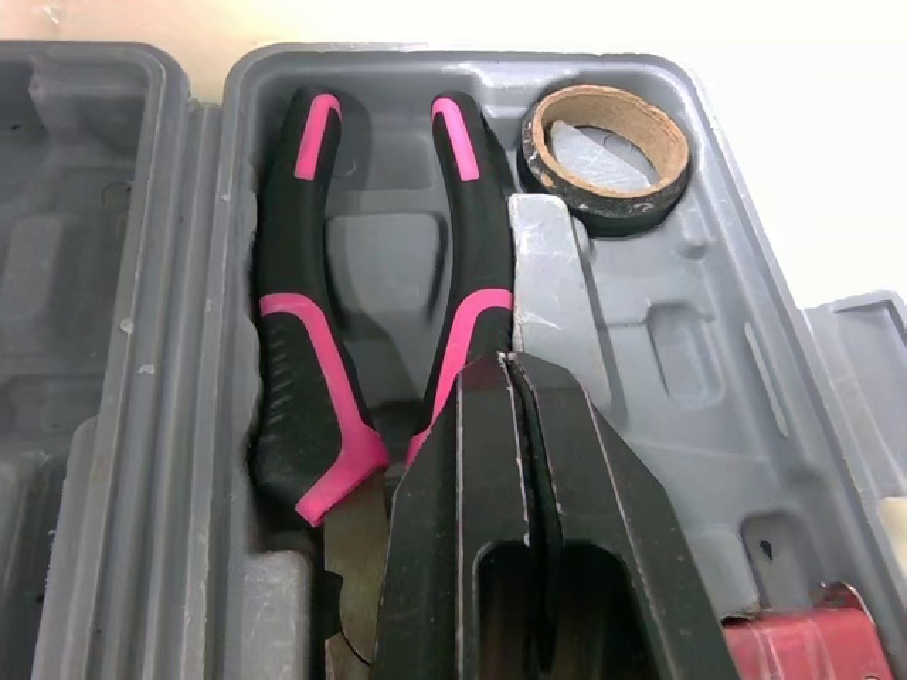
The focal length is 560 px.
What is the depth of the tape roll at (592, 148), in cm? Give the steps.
Physical size ≈ 3.9 cm
Edge pixels: (534, 106), (672, 206)
Size in the image = √((672 - 534)² + (206 - 106)²) = 170 px
Distance = focal length × physical size / size in the image = 560 × 3.9 / 170 = 12.8 cm
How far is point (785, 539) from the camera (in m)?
0.099
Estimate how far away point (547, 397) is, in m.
0.078
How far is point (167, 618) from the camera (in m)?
0.076
